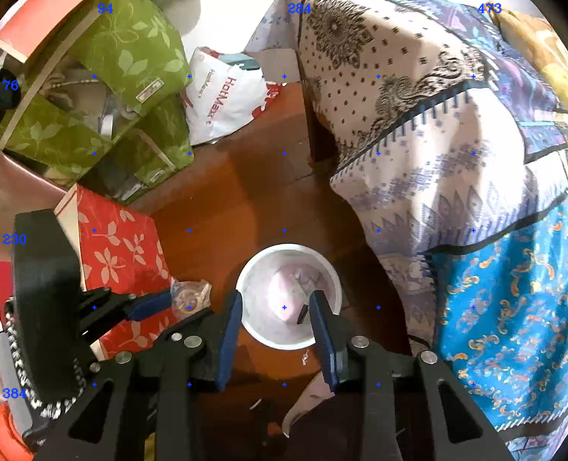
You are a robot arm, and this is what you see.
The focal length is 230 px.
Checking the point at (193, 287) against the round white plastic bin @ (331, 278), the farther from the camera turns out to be the round white plastic bin @ (331, 278).
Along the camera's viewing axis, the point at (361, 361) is 2.7 inches out.
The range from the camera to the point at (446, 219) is 6.1 inches.
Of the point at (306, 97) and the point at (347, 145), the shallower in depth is the point at (347, 145).
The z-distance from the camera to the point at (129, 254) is 18.9 inches.
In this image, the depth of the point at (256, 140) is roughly 27.5 inches.
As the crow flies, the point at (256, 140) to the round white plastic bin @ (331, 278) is 20.1 inches.
